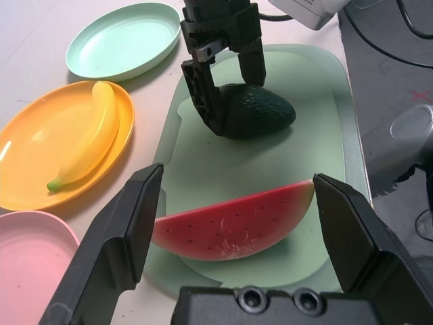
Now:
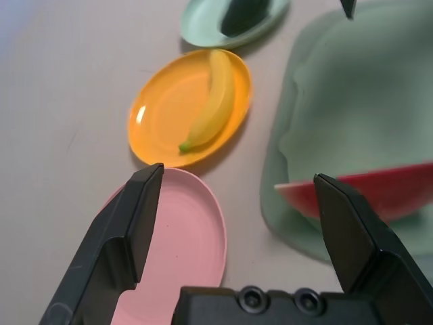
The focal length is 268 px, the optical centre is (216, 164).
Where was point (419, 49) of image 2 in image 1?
[283, 89]
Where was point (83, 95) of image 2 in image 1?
out of view
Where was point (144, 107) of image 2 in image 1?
[10, 142]
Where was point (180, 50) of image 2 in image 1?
[65, 81]
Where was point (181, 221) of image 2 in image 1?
[39, 278]
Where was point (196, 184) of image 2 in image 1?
[59, 229]
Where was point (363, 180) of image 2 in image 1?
[221, 210]
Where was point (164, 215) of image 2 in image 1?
[18, 272]
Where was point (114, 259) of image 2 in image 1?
on the gripper
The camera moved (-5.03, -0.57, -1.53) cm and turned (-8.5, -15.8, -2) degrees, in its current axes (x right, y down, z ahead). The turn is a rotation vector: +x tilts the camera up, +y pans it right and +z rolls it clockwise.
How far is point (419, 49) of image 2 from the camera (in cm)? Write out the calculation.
Match in image 1: (283, 89)
Lens distortion: small
Corrected for the turn = (283, 89) rotated by (8.5, 15.8, 2) degrees = (381, 35)
Disparity in x = 381 - 419 = -38 px
Pixels from centre = 381 - 216 = 165 px
Depth = (focal length × move right - pixels from centre × move ahead) / disparity = (268 × (-5.03) - 165 × (-1.53)) / (-38) = (-1348.04 - (-252.45)) / (-38) = -1095.59 / (-38) = 28.8 cm
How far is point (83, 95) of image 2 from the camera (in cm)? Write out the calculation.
Match in image 1: out of view, so can't triangulate
Estimated depth ≈ 53.3 cm
